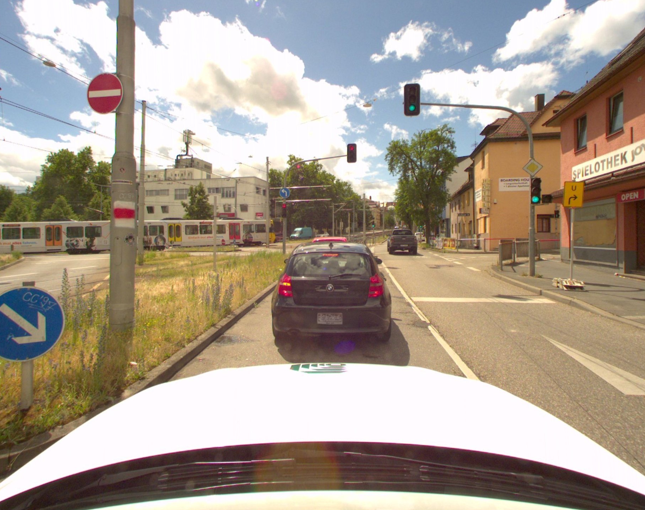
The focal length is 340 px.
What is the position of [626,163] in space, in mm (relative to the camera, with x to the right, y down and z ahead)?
(8566, -2580, 9829)

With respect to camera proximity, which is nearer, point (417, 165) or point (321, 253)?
point (321, 253)

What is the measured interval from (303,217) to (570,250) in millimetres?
66516

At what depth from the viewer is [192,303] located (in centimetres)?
671

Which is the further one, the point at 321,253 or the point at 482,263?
the point at 482,263

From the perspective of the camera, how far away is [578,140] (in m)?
14.1

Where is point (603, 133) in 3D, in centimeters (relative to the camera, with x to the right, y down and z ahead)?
(997, -431, 1230)

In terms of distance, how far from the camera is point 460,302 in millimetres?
7754

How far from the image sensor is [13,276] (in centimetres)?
1348

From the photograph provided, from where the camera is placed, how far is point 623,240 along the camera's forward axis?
11.4 m

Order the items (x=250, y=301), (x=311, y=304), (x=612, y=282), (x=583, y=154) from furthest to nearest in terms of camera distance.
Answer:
(x=583, y=154) > (x=612, y=282) > (x=250, y=301) > (x=311, y=304)

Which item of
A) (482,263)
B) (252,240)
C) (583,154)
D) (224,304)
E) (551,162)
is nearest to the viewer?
(224,304)

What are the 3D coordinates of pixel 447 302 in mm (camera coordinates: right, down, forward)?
(2745, 1024, 7806)

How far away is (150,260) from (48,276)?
713cm

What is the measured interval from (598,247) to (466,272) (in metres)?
4.72

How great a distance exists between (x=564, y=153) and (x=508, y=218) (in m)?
11.7

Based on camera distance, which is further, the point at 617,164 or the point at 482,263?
the point at 482,263

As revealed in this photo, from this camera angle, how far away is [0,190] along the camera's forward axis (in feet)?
251

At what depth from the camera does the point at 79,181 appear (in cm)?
6829

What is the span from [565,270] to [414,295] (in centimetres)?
778

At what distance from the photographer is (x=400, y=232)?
25622 millimetres

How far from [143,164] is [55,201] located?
45628mm

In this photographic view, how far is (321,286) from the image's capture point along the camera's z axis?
14.8 ft
